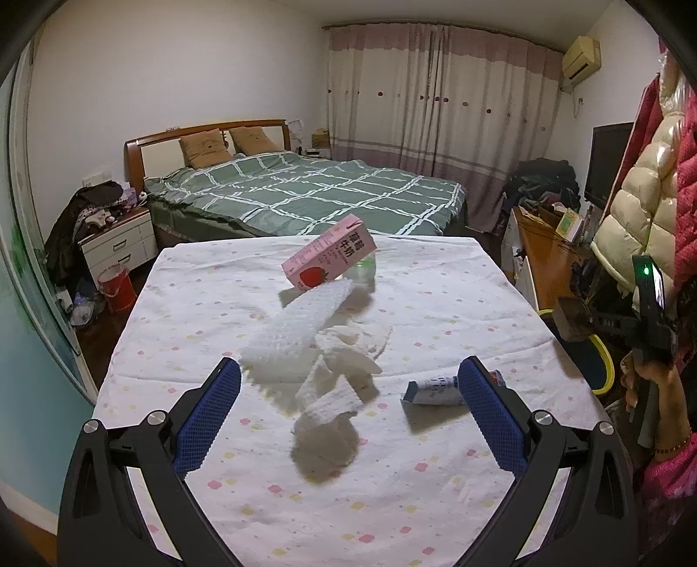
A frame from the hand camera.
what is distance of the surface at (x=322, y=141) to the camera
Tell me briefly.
Looks like 331 cm.

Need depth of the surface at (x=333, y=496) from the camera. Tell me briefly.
Maybe 16 cm.

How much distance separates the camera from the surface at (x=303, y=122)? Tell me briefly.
Roughly 304 cm.

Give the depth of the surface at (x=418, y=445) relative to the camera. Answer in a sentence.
It's about 20 cm away.

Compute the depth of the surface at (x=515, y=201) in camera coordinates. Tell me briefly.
Close to 194 cm.

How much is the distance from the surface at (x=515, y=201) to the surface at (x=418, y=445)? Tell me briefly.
Around 243 cm.

